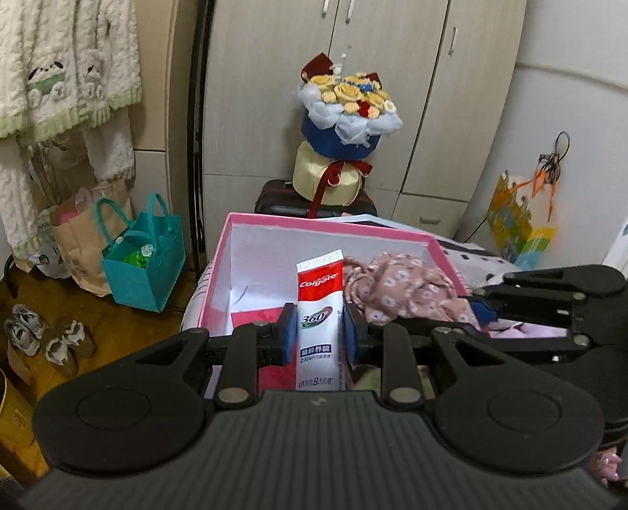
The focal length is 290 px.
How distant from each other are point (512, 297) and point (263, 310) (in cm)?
23.6

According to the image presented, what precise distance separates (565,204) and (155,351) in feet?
3.112

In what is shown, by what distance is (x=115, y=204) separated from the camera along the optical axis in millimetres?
789

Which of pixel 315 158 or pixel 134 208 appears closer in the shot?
pixel 315 158

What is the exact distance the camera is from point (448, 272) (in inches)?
9.85

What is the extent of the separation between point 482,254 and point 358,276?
0.497 metres

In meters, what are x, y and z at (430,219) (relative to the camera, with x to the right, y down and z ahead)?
(0.461, -0.095, 1.137)

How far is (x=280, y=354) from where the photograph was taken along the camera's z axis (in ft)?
0.332

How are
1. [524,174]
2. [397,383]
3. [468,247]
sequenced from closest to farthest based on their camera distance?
[397,383] < [468,247] < [524,174]

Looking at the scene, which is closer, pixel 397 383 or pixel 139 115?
pixel 397 383

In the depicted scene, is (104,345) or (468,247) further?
(104,345)

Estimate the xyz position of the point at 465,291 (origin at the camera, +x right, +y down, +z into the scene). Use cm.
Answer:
(12.4, 4.1, 22.3)

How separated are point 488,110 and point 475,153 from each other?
18.3cm

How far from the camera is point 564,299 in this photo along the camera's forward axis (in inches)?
4.36

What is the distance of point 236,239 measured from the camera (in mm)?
267

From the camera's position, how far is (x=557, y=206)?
2.124 feet

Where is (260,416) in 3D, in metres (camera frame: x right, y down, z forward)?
(-0.012, 0.035, 0.051)

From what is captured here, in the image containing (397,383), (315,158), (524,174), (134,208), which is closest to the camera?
(397,383)

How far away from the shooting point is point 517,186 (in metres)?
0.718

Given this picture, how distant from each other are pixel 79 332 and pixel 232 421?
3.797 feet

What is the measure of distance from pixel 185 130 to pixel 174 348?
3.713 feet

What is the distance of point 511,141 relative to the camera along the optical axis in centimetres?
87.2

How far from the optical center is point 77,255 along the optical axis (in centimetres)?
69.2
